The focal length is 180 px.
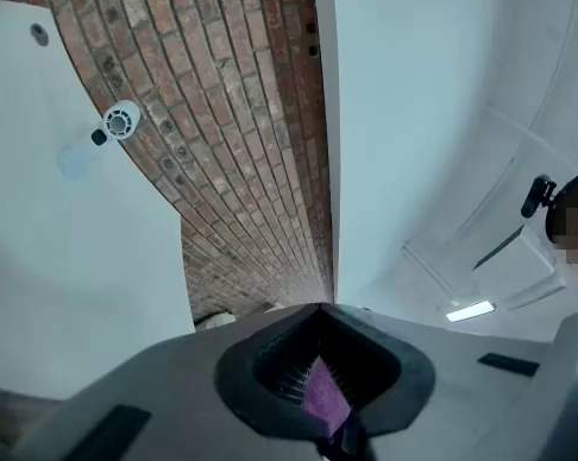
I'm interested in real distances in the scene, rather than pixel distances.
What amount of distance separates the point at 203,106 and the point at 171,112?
9.8 cm

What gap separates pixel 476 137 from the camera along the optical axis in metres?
1.039

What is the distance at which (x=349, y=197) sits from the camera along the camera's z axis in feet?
2.929

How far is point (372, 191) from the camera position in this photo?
95.6 centimetres

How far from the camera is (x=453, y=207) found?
65.61 inches

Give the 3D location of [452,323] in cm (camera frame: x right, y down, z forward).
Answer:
(294.3, 182.4, 234.2)

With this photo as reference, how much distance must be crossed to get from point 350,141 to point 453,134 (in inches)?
42.42

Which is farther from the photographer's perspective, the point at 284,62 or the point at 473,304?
the point at 473,304

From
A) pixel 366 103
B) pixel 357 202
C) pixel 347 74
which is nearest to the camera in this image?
pixel 347 74

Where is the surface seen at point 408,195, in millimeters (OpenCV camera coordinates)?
(968, -282, 1252)

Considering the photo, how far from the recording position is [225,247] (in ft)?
3.186

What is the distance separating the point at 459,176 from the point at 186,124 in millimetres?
2387

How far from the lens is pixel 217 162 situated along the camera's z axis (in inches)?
24.49

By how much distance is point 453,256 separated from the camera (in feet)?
6.538

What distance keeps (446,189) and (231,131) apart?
238.0 centimetres

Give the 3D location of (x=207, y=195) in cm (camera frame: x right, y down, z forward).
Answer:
(-33.0, -13.7, 70.2)

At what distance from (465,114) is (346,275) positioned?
1.926 m

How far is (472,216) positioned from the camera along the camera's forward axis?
1.441 metres

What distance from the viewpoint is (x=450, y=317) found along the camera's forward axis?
235.6 cm

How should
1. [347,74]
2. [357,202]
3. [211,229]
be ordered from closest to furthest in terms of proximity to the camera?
[347,74]
[211,229]
[357,202]

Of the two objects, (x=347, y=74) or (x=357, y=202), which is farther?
(x=357, y=202)

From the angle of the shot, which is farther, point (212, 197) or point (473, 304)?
point (473, 304)

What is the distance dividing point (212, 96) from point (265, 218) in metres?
0.606
